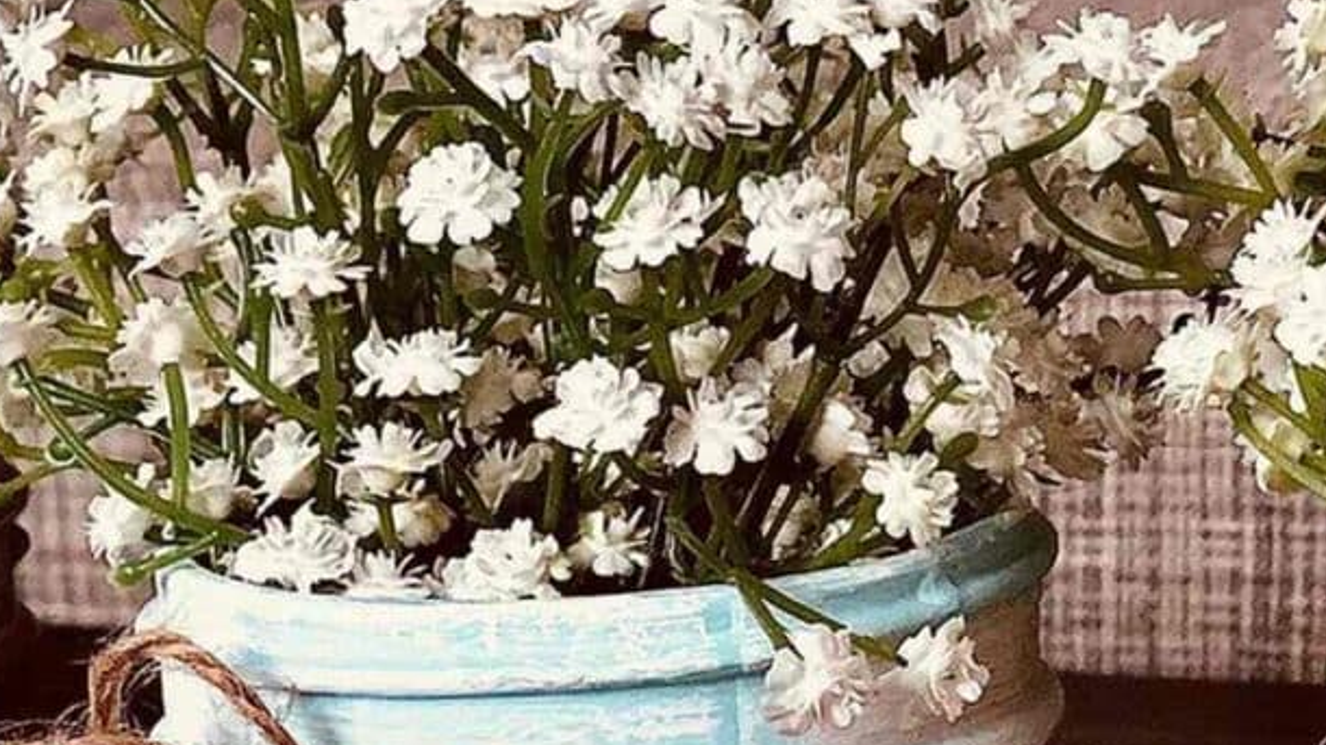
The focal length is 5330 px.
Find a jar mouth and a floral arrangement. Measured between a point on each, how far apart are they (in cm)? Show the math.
Jar mouth: pixel (588, 620), depth ~ 49.1 cm
Floral arrangement: pixel (572, 185), depth ~ 50.6 cm
Difference in the image plane ~ 4.2 cm
Depth difference = 50.6 - 49.1 = 1.5 cm
Straight-line distance = sqrt(difference in the image plane**2 + depth difference**2) = sqrt(4.2**2 + 1.5**2) = 4.5 cm
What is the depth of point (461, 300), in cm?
49.9
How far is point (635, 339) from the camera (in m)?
0.492
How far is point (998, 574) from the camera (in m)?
0.510
